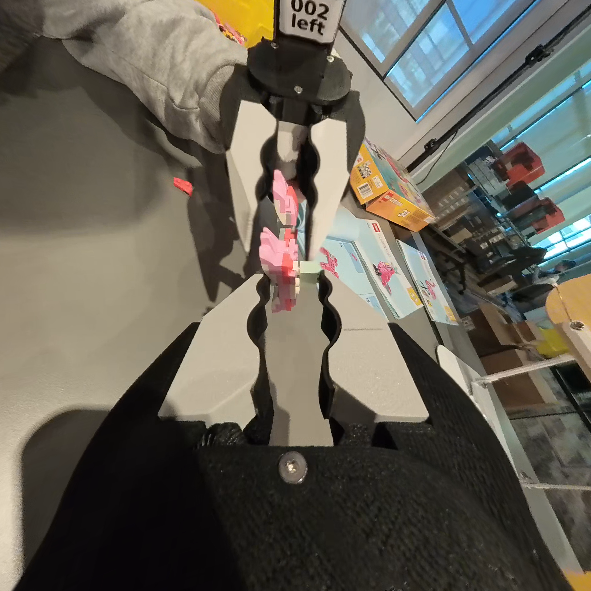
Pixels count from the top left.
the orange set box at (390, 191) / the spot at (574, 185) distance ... 6.21 metres
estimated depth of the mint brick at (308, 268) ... 0.14 metres
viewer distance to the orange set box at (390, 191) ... 0.49 metres
